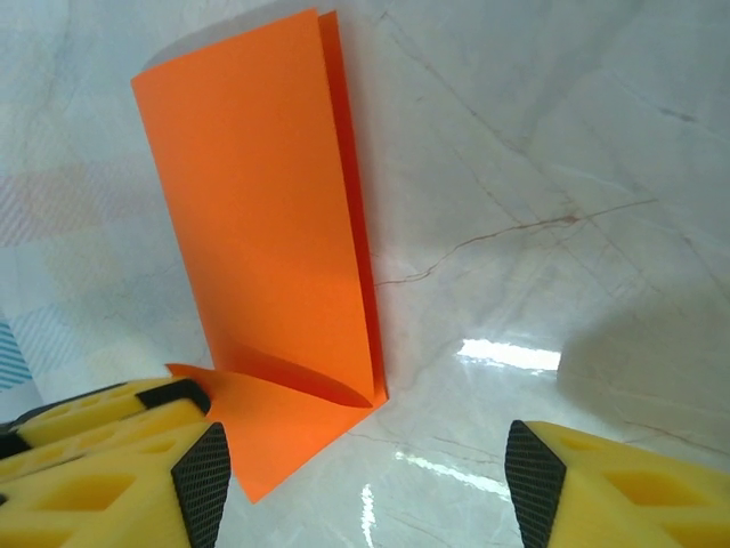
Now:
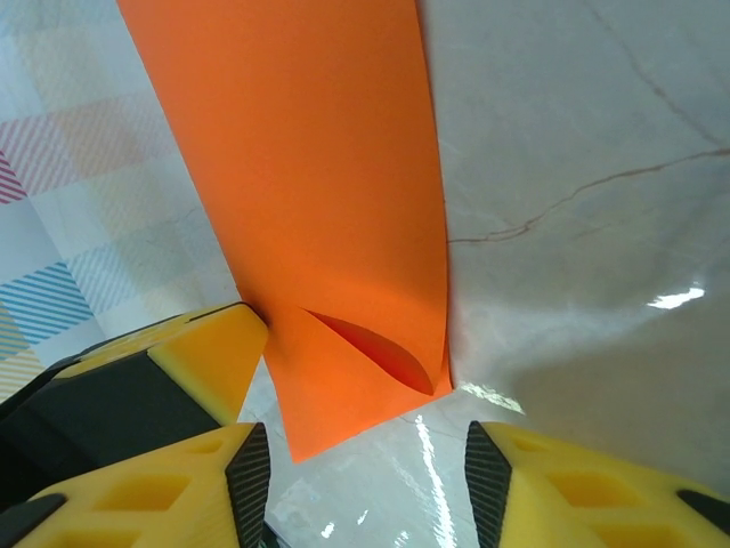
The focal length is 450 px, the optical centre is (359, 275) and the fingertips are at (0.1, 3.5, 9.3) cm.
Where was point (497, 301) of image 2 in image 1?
[414, 324]
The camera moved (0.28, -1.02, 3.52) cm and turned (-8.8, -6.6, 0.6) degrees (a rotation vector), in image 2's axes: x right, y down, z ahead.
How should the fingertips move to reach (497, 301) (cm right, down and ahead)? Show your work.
Same point in image 1: (414, 324)
Lens distortion: small
Corrected for the turn = (414, 324) rotated by (8.8, 6.6, -0.6) degrees = (467, 254)
Shift in y = 254 - 301 = -47 px
Pixels from centre = 254 - 275 = -21 px
Depth = (focal length · move down - pixels from centre · move ahead) / shift = (450 · (-1.02) - (-21) · 3.52) / (-47) = (-459 - (-73.92)) / (-47) = -385.08 / (-47) = 8.2 cm
Right of the camera = (x - centre x) · depth / focal length = (497 - 359) · 8.2 / 450 = 2.5 cm
Down from the camera = (y - centre y) · depth / focal length = (301 - 275) · 8.2 / 450 = 0.5 cm
Offset = (right, down, depth) - fingertips = (2.5, 0.5, 8.2) - (0.1, 3.5, 9.3) = (2.4, -3.0, -1.1) cm
Between the fingers? no
